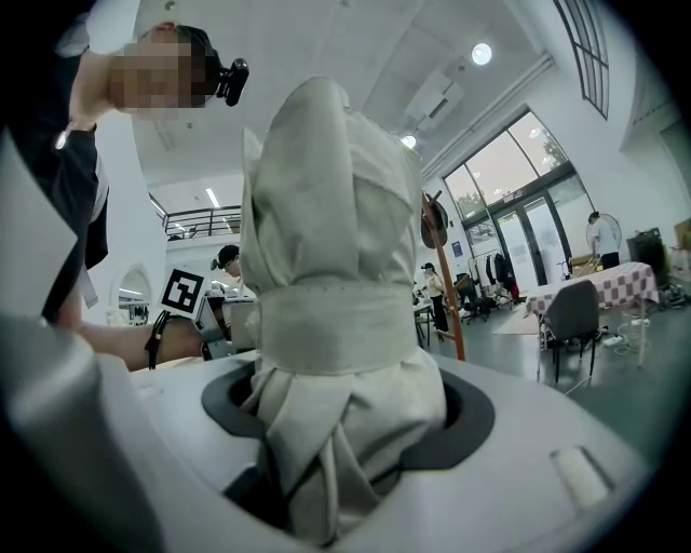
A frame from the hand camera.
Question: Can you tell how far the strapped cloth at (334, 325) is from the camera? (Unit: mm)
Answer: ~68 millimetres

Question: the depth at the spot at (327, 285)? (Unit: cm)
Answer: ~7 centimetres

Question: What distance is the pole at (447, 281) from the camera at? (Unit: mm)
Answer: ~641 millimetres

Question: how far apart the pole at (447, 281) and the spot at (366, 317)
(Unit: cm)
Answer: ~71 centimetres

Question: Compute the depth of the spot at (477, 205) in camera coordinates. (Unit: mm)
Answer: ~3682 millimetres

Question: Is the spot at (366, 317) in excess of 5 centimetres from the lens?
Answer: yes

